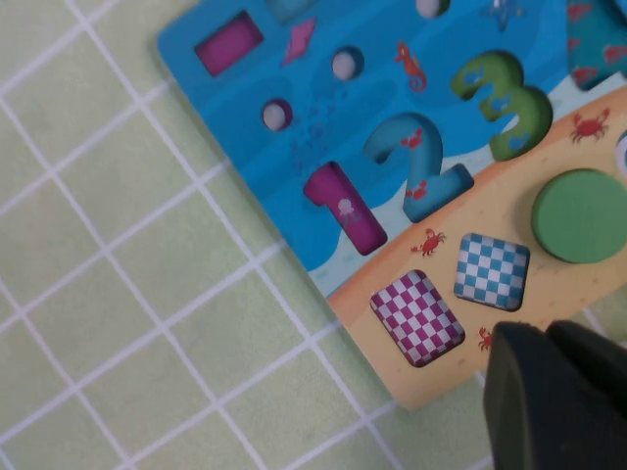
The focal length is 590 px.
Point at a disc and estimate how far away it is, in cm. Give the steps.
Pixel: (583, 216)
Edges: (579, 169), (579, 262)
Size in the image = 262 − 169 = 93 px
Real size ≈ 3.4 cm
Distance = focal length × real size / size in the image = 590 × 3.4 / 93 = 21.6 cm
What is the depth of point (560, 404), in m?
0.080
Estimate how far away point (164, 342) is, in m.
0.253
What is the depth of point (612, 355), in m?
0.097
